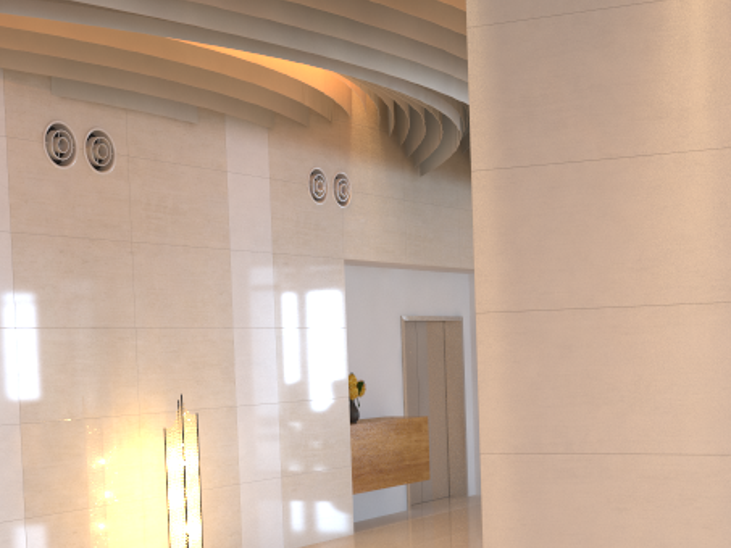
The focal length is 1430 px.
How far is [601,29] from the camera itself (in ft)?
20.0

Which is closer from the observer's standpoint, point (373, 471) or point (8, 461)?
point (8, 461)

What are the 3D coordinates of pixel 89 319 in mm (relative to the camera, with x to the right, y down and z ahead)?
(-1984, 347, 10647)

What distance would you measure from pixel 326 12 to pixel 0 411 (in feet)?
11.6

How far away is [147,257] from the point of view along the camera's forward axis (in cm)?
1124

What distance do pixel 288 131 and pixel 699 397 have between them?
25.1ft

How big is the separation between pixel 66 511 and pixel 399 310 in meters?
5.84

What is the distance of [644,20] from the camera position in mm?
5979

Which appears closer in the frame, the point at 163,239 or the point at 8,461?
the point at 8,461

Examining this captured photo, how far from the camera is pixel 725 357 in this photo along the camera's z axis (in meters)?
5.74

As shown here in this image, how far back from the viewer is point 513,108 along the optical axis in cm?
628

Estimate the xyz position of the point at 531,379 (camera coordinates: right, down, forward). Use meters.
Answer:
(0.72, 0.46, 6.20)

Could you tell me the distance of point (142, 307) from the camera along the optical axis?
11144 millimetres

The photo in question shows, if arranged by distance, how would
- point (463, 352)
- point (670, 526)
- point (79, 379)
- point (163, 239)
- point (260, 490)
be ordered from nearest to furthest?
point (670, 526)
point (79, 379)
point (163, 239)
point (260, 490)
point (463, 352)

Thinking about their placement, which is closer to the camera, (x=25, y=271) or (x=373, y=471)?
(x=25, y=271)

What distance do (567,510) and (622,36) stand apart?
2.02 meters

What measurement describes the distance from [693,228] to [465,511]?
375 inches

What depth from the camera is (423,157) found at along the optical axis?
14248mm

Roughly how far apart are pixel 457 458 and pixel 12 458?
7.53 m

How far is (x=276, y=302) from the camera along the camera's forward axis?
41.5ft

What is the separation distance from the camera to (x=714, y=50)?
5818mm

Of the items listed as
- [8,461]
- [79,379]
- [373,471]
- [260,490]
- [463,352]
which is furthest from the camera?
[463,352]

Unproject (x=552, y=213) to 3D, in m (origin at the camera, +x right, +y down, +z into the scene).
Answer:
(0.81, -0.26, 6.17)
